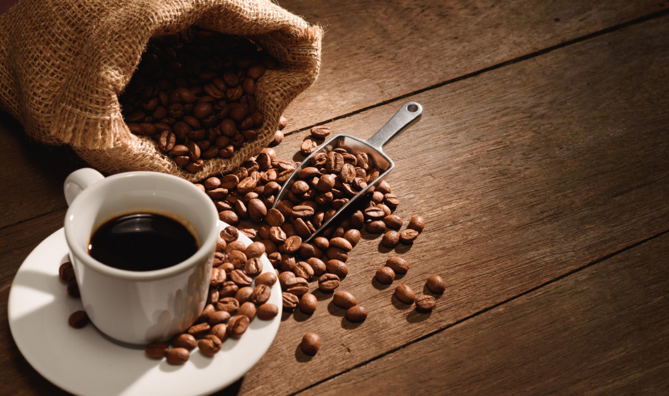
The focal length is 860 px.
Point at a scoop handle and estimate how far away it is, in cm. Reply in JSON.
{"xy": [396, 124], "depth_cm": 47.6}
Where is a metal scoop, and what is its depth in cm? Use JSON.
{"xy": [360, 147], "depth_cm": 46.0}
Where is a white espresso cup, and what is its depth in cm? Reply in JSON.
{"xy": [130, 288], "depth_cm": 32.9}
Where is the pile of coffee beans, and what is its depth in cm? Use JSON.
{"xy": [197, 95], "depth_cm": 45.2}
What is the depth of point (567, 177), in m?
0.480
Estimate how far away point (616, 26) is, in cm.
57.9
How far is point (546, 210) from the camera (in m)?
0.461
